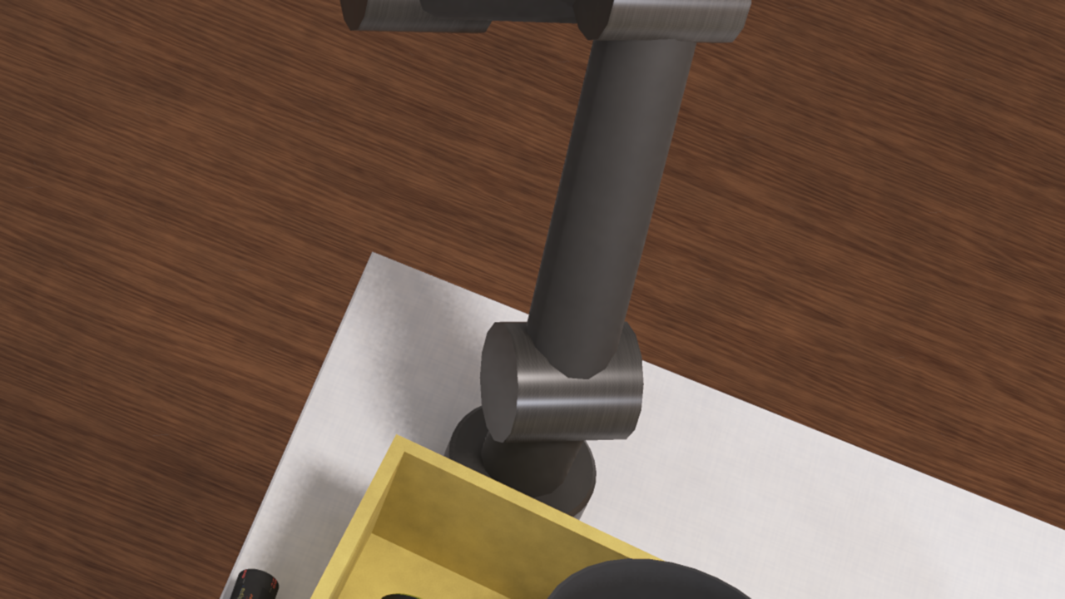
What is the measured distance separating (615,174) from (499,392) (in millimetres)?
228

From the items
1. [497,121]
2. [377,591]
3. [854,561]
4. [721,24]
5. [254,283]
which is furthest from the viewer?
[497,121]

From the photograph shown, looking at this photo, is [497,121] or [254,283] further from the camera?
[497,121]

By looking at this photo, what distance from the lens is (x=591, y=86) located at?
6.700ft

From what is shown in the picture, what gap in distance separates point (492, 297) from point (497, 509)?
142.2 cm

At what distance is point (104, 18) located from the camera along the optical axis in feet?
12.151

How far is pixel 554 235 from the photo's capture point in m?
2.120

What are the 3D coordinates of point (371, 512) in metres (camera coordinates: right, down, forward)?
(-0.120, 0.159, 2.127)

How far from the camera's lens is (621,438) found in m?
2.219

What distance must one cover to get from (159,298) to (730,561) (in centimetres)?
129.5

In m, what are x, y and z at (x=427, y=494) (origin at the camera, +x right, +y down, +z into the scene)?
(-0.081, 0.151, 2.196)

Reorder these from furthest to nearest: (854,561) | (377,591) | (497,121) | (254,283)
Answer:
(497,121)
(254,283)
(854,561)
(377,591)

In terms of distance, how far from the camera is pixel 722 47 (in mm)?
3971

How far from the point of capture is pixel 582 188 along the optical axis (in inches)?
81.84

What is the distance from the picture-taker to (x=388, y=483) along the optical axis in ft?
7.065

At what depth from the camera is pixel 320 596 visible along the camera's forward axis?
2.071 meters

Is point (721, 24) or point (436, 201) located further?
point (436, 201)

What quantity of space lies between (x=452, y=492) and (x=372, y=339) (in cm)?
23.8

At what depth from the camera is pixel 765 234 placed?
3.778 metres

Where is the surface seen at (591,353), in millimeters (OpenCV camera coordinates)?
(45, 41, 2157)

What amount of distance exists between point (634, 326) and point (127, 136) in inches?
27.02

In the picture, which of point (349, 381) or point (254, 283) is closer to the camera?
point (349, 381)

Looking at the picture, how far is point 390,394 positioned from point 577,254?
30.6 centimetres
